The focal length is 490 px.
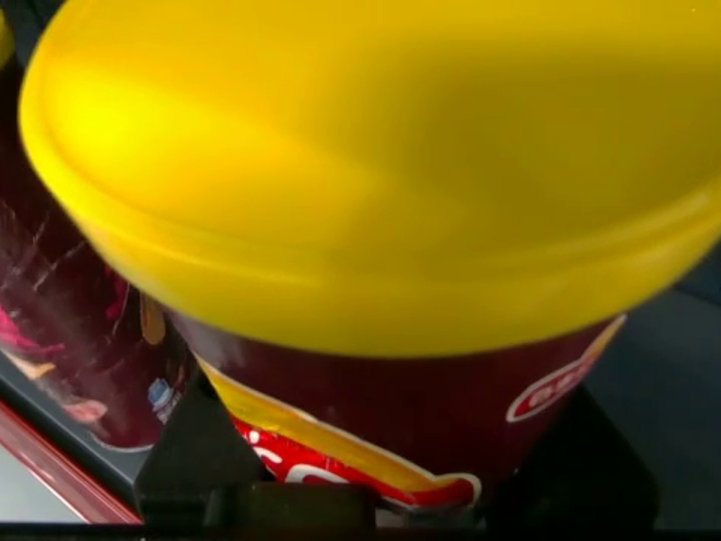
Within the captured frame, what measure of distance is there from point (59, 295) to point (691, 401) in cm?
30.1

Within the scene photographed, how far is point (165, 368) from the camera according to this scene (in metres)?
0.21

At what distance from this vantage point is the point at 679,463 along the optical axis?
0.818 ft

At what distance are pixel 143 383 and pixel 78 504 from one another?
0.12 m

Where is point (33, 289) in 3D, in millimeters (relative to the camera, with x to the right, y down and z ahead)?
(-103, 6, 148)

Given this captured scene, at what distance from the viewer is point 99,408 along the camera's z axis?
0.20 m

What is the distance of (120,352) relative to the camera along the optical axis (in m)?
0.19

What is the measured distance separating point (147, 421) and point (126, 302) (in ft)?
0.21

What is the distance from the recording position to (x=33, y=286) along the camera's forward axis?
14.7 cm

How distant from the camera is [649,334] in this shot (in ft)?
0.97

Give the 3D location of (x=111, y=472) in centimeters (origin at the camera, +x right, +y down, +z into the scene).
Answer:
(-13.5, 11.0, 25.9)

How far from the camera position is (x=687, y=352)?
289mm

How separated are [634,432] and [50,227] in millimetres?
276

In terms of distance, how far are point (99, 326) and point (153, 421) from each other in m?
0.07

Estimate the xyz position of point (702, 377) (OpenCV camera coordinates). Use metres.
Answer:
(0.184, 0.058, 0.279)

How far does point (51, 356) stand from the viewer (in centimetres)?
17.3

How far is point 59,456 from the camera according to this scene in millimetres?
265
